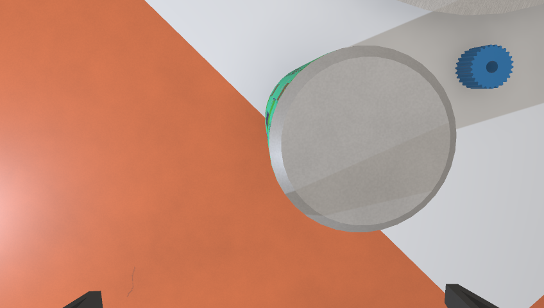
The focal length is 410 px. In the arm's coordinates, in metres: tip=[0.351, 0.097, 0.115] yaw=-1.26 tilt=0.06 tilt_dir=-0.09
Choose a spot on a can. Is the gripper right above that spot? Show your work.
Can: at (361, 137)
Where the gripper would land: (266, 182)
Gap right in the picture ~ 0.031 m
Gap up in the picture ~ 0.043 m
Picture right, in the arm's axes = (cos(yaw), sin(yaw)) = (cos(-1.26), sin(-1.26)) = (0.306, -0.952)
Picture up, in the arm's axes = (-sin(yaw), cos(yaw)) = (0.952, 0.306)
Move = gap right * picture right + gap up * picture up = 0.031 * (0.306, -0.952) + 0.043 * (0.952, 0.306) = (0.050, -0.016) m
New position = tip + move = (0.351, 0.097) + (0.050, -0.016) = (0.401, 0.081) m
Distance to move = sqrt(0.050**2 + (-0.016)**2) = 0.052 m
Lined up (within 0.02 m)? 0.052 >= 0.02, so no
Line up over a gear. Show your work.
Gear: at (477, 67)
Where the gripper would land: (266, 182)
Gap right in the picture ~ 0.122 m
Gap up in the picture ~ 0.070 m
Picture right, in the arm's axes = (cos(yaw), sin(yaw)) = (cos(-1.26), sin(-1.26)) = (0.306, -0.952)
Picture up, in the arm's axes = (-sin(yaw), cos(yaw)) = (0.952, 0.306)
Move = gap right * picture right + gap up * picture up = 0.122 * (0.306, -0.952) + 0.070 * (0.952, 0.306) = (0.104, -0.095) m
New position = tip + move = (0.351, 0.097) + (0.104, -0.095) = (0.455, 0.002) m
Distance to move = sqrt(0.104**2 + (-0.095)**2) = 0.141 m
Lined up to begin with (within 0.02 m)? 0.141 >= 0.02, so no
